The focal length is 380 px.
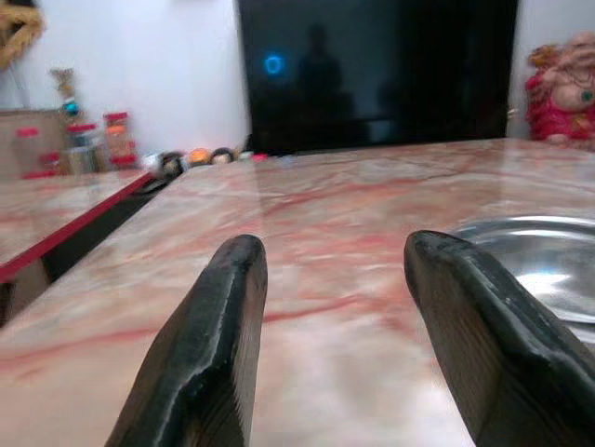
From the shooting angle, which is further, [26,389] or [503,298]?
[26,389]

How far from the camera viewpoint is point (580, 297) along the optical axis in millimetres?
255

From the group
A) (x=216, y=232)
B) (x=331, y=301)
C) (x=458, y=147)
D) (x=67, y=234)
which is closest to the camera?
(x=331, y=301)

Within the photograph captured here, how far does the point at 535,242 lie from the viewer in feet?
0.939

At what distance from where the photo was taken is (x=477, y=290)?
6.8 cm

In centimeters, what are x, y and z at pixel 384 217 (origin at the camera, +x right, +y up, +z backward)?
(11.7, 0.2, -48.9)

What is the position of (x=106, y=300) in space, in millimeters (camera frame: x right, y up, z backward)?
(-178, -77, -353)

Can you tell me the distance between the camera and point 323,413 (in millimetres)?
206

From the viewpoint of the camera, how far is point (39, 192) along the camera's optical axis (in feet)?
2.815

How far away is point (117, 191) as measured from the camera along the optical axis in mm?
809

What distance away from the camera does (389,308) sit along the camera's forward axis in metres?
0.293

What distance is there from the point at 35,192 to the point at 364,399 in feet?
3.034

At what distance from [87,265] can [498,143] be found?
90.6 centimetres

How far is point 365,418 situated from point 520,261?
0.568 feet

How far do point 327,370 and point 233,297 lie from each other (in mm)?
189

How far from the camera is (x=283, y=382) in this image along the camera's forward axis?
23.1 centimetres

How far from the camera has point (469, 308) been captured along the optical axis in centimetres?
6.8

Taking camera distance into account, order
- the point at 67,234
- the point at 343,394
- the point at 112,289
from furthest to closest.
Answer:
the point at 67,234, the point at 112,289, the point at 343,394

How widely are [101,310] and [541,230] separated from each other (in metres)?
0.379

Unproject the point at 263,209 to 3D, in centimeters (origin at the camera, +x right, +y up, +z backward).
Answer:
(-4.8, 1.5, -57.6)

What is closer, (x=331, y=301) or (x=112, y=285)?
(x=331, y=301)
